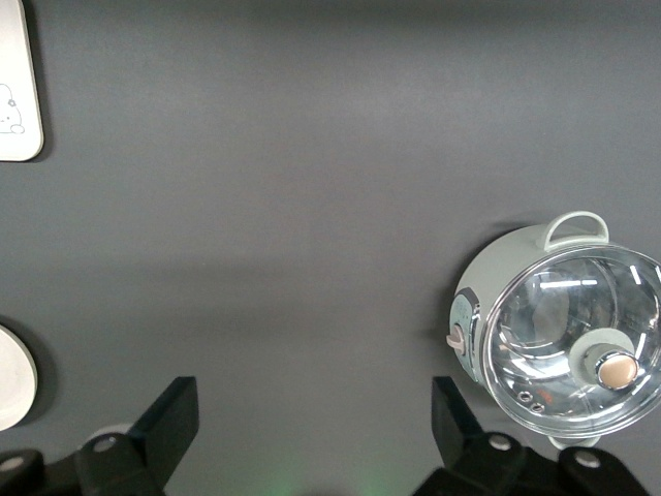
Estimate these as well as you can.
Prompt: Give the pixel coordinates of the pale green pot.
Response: <477, 310>

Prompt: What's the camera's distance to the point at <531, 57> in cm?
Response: 50.8 centimetres

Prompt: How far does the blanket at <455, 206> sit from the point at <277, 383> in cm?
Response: Not in view

